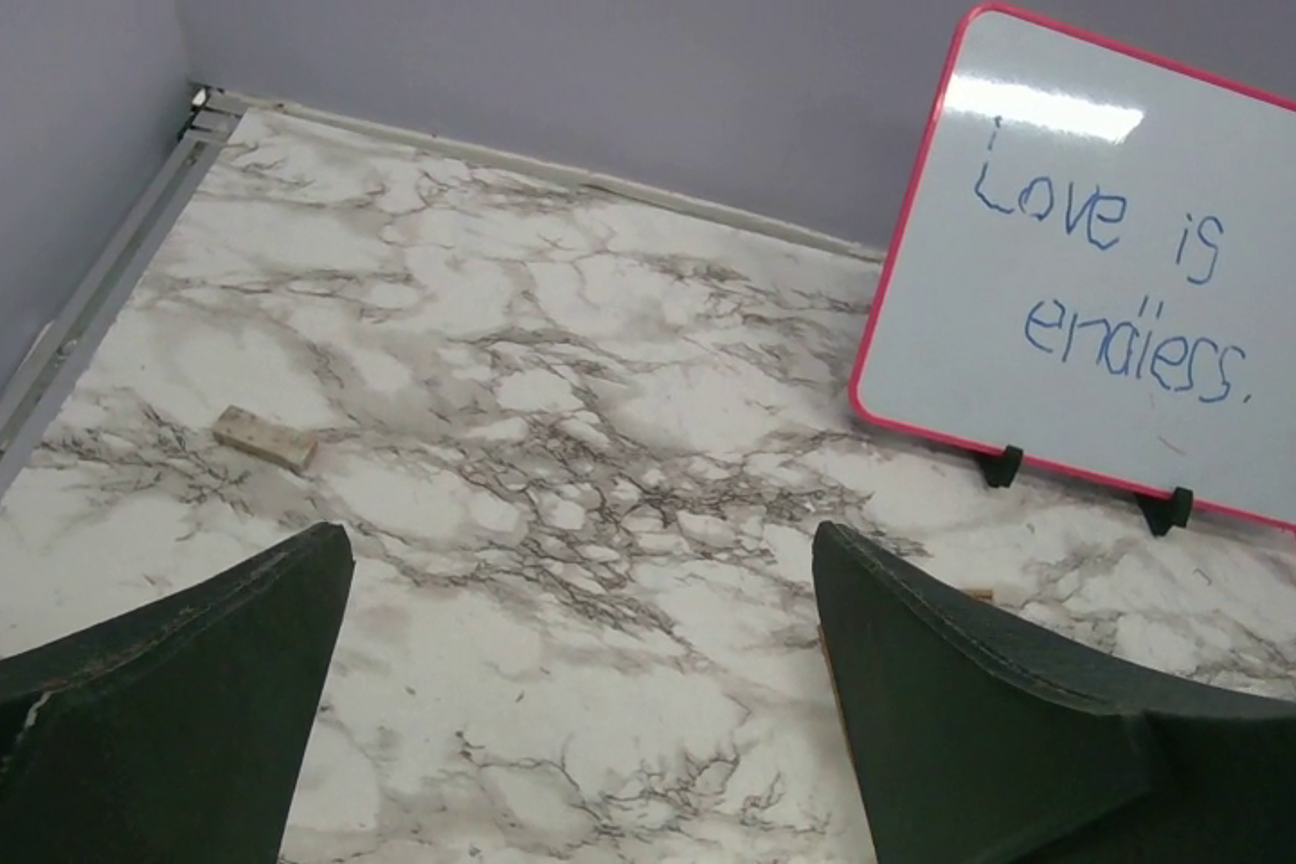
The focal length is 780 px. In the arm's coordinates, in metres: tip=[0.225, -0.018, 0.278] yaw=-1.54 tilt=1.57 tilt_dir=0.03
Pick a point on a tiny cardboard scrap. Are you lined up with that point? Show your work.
Tiny cardboard scrap: at (258, 436)
Where the gripper would land if lowered straight down: (445, 857)
Offset right in the image ≈ -0.135 m
Offset up in the image ≈ 0.209 m
Image right, in the arm's axes = (cos(yaw), sin(yaw)) = (cos(-1.54), sin(-1.54)) = (0.031, -1.000)
Image up, in the arm's axes = (-sin(yaw), cos(yaw)) = (1.000, 0.031)
Move = offset right × image right + offset up × image up = -0.135 × (0.031, -1.000) + 0.209 × (1.000, 0.031) = (0.205, 0.141) m
Target = tip + move = (0.225, -0.018) + (0.205, 0.141) = (0.430, 0.123) m
Length of the move = √(0.205² + 0.141²) = 0.249 m
Lined up (within 0.02 m)? 0.249 ≥ 0.02, so no
